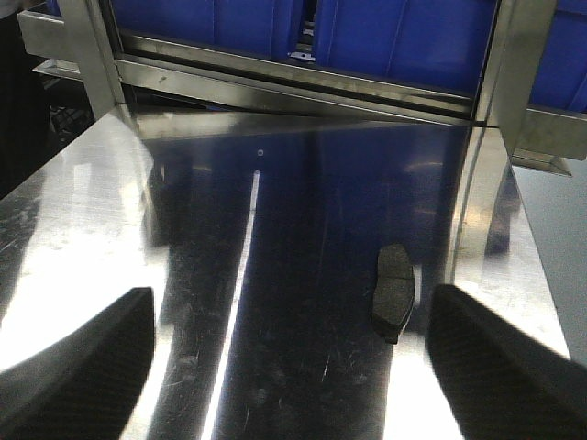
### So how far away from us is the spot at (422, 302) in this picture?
41.0 centimeters

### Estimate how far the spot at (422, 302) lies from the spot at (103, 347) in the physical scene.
35.9 centimeters

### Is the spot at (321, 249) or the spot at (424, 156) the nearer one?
the spot at (321, 249)

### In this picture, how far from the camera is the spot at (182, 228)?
50.1 centimeters

